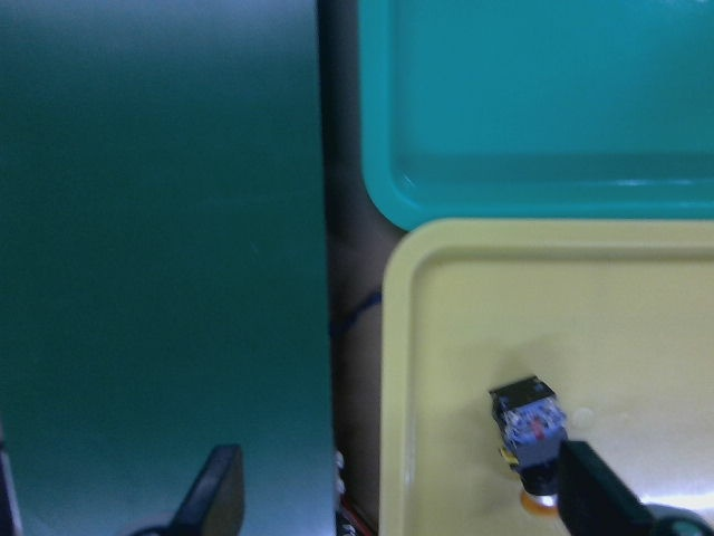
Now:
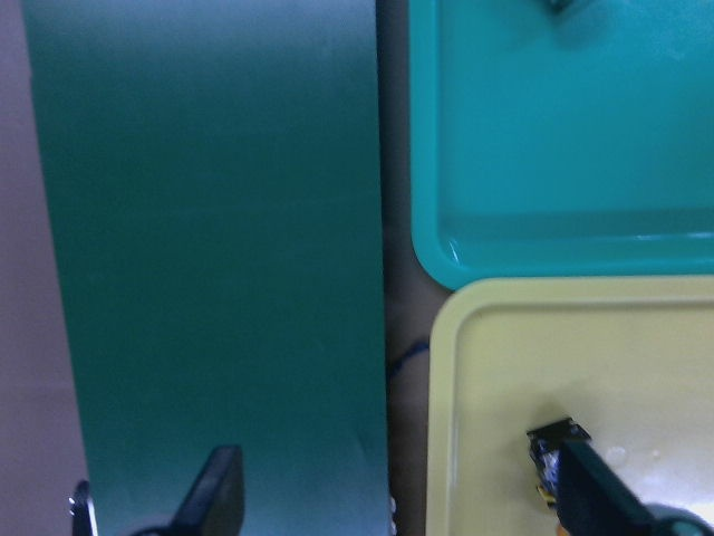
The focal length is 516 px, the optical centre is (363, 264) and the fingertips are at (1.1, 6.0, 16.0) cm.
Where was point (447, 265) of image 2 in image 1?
[401, 203]
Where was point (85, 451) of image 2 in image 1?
out of view
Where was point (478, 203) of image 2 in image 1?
[435, 141]
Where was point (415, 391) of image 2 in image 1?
[370, 346]
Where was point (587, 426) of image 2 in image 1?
[553, 384]
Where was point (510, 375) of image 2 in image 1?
[471, 329]
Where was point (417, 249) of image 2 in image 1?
[369, 187]
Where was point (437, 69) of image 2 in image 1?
out of view
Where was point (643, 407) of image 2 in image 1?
[612, 365]
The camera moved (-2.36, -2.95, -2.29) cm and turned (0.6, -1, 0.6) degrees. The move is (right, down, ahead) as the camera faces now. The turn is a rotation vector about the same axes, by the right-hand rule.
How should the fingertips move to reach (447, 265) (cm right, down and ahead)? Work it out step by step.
Same point in image 1: (401, 203)
Lens distortion: small
Without the rotation = (401, 203) rotated by (-0.6, 1, -0.6) degrees = (409, 208)
Disparity in y = 208 − 265 = -57 px
Pixels from centre = 208 − 264 = -56 px
Depth = (focal length × move down − pixels from centre × move ahead) ÷ disparity = (516 × (-2.95) − (-56) × (-2.29)) ÷ (-57) = (-1522.2 − 128.24) ÷ (-57) = -1650.44 ÷ (-57) = 29.0 cm
Right of the camera = (x − centre x) × depth ÷ focal length = (447 − 363) × 29.0 ÷ 516 = 4.7 cm
Down from the camera = (y − centre y) × depth ÷ focal length = (265 − 264) × 29.0 ÷ 516 = 0.1 cm
From the fingertips = (right, down, depth) − fingertips = (4.7, 0.1, 29.0) − (1.1, 6.0, 16.0) = (3.6, -5.9, 13.0) cm
Between the fingers? no
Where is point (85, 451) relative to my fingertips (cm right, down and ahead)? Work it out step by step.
Same point in image 1: out of view, so can't triangulate
Depth ≈ 24.8 cm
Right of the camera = (x − centre x) × depth ÷ focal length = (85 − 363) × 24.8 ÷ 516 = -13.4 cm
Down from the camera = (y − centre y) × depth ÷ focal length = (451 − 264) × 24.8 ÷ 516 = 9.0 cm
From the fingertips = (right, down, depth) − fingertips = (-13.4, 9.0, 24.8) − (1.1, 6.0, 16.0) = (-14.5, 3.0, 8.8) cm
Between the fingers? no
